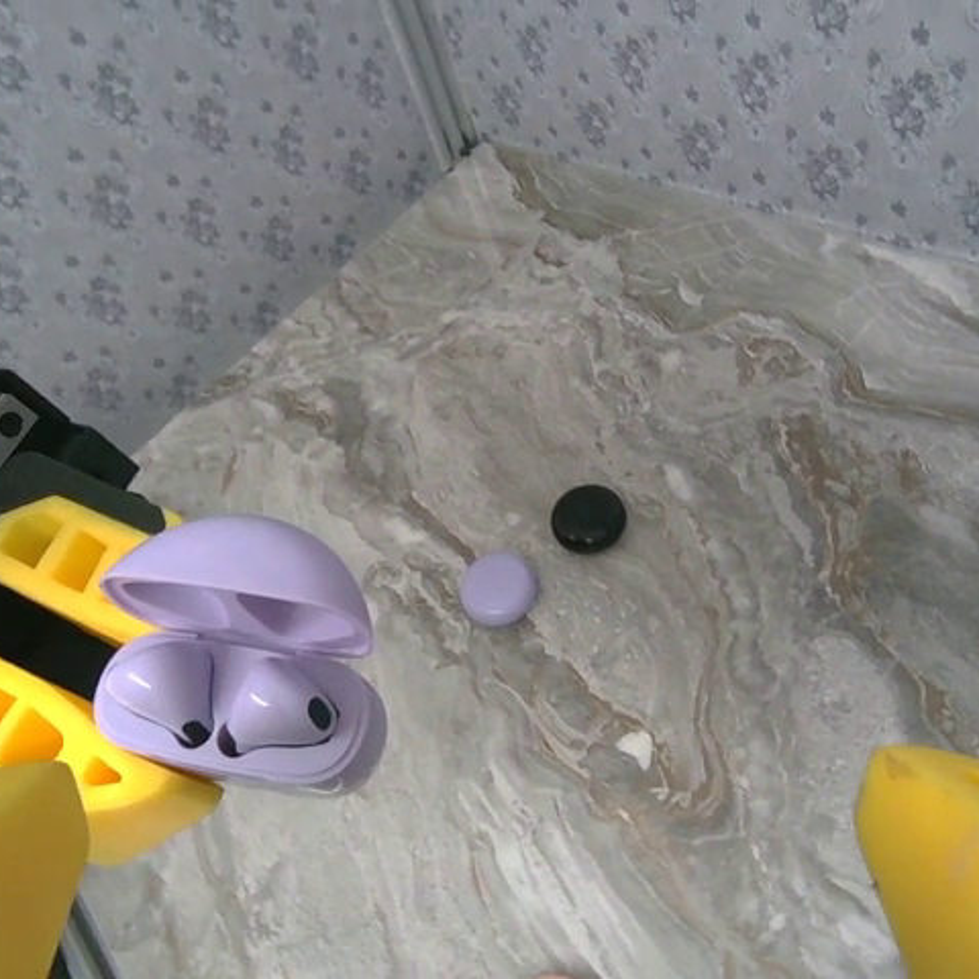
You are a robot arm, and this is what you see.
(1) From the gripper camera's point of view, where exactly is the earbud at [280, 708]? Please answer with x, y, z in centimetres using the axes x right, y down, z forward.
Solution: [-2.8, 3.3, 12.1]
